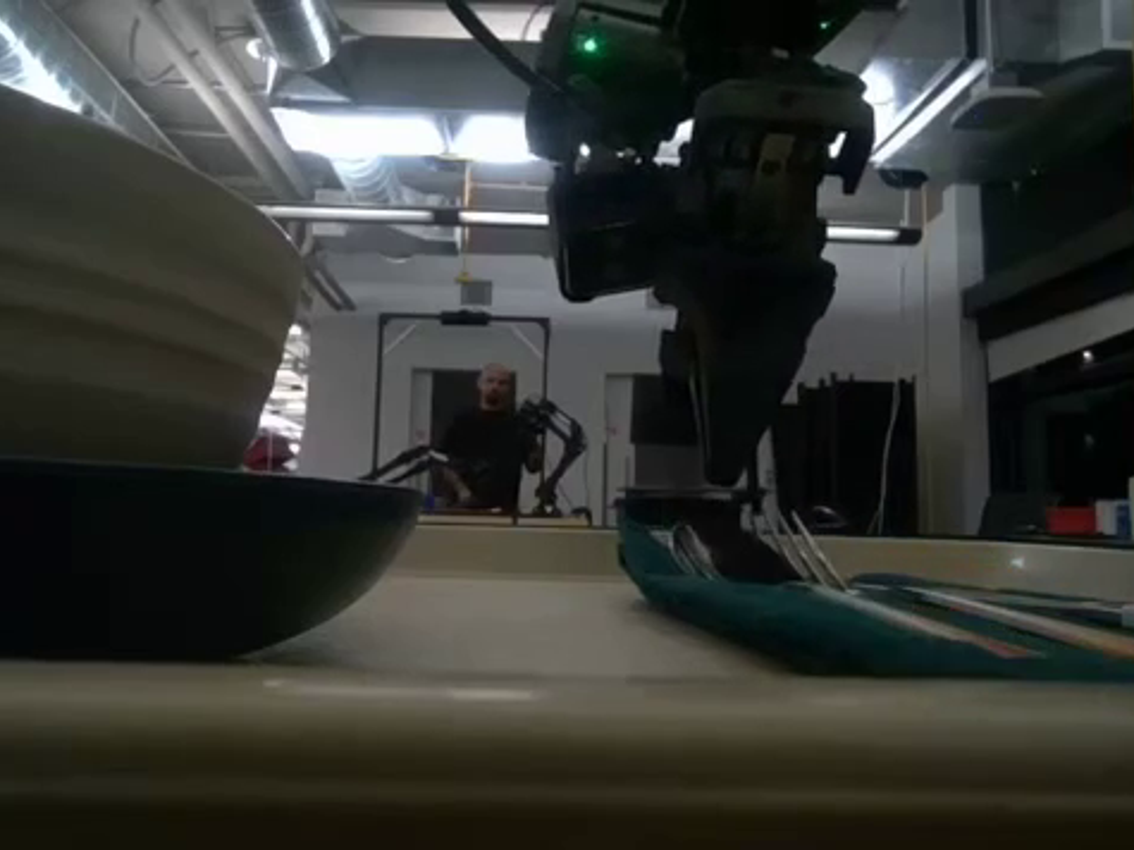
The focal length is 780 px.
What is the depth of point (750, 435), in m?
0.276
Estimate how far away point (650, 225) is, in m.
0.319
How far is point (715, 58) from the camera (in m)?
0.362
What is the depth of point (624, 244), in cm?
32.7
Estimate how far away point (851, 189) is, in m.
0.253
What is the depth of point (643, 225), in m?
0.319
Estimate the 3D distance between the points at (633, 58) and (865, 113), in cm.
13.6
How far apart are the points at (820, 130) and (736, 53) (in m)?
0.142
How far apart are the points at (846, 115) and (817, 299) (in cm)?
6.6
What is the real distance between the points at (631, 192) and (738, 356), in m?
0.081
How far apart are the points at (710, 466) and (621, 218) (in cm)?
10.6
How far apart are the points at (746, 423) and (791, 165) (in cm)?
9.0
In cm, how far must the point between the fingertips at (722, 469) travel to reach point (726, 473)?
0.7
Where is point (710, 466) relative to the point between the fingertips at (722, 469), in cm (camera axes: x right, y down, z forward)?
-0.3, -0.1, 0.8
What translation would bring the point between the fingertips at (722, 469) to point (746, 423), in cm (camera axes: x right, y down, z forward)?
0.7, -1.6, -0.7
